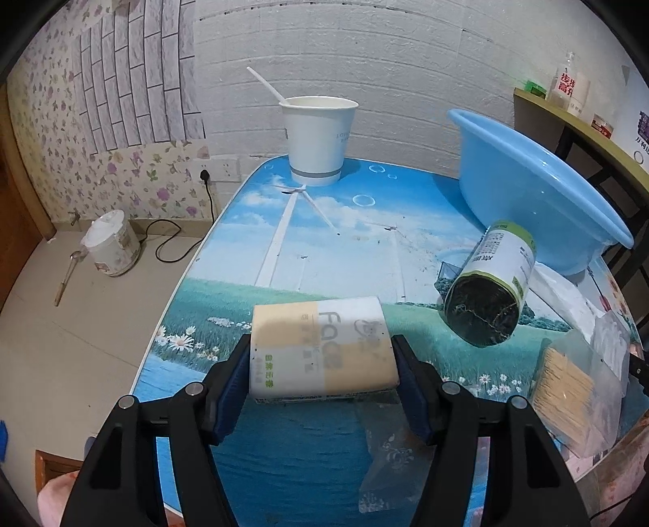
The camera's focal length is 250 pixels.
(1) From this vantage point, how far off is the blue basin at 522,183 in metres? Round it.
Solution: About 0.14 meters.
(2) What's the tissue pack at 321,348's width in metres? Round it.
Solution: About 0.06 meters.
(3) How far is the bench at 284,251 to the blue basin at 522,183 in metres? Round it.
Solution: About 0.19 meters.
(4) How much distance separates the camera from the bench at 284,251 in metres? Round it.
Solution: About 0.17 meters.
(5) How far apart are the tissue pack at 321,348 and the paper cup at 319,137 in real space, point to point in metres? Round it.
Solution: About 0.18 meters.
